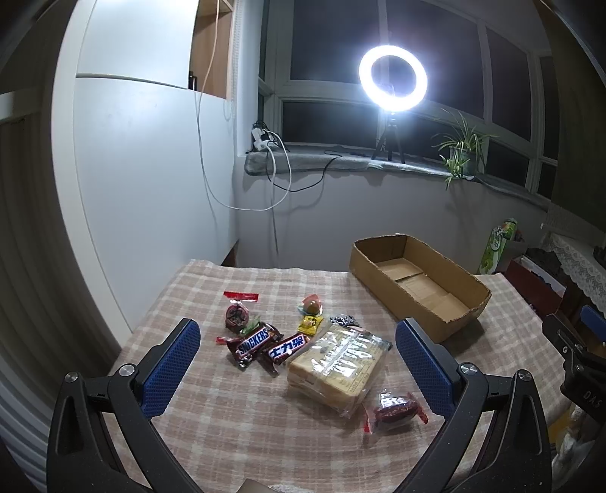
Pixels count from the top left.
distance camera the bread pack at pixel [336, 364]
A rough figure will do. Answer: About 23 centimeters
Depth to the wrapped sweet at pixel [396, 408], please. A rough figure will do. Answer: About 19 centimeters
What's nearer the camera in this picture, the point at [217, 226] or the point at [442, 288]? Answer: The point at [442, 288]
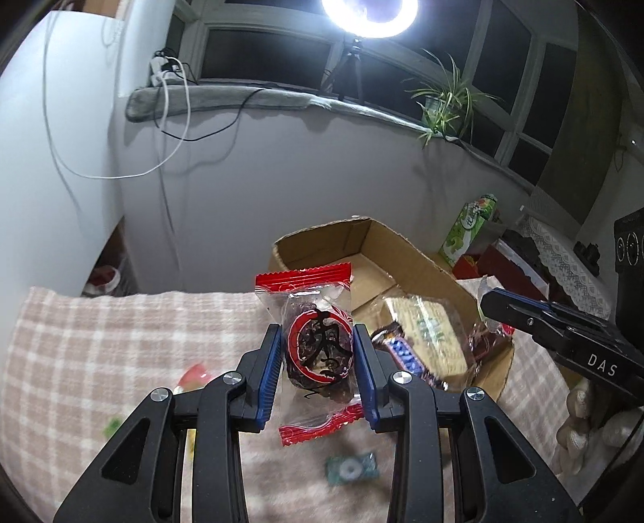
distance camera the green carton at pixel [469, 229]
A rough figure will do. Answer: About 78 centimeters
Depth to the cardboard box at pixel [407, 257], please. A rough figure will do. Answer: About 31 centimeters
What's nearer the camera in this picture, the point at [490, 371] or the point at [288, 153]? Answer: The point at [490, 371]
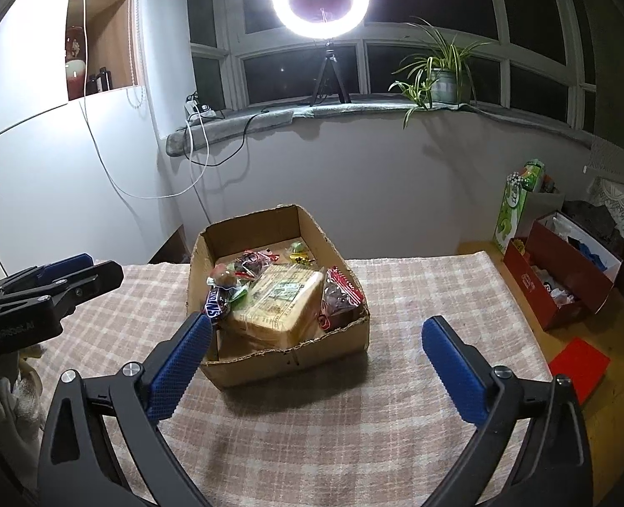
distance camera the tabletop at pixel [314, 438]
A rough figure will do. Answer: About 18 centimeters
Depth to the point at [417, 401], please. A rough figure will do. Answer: About 19 centimeters
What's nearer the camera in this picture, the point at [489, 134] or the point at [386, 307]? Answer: The point at [386, 307]
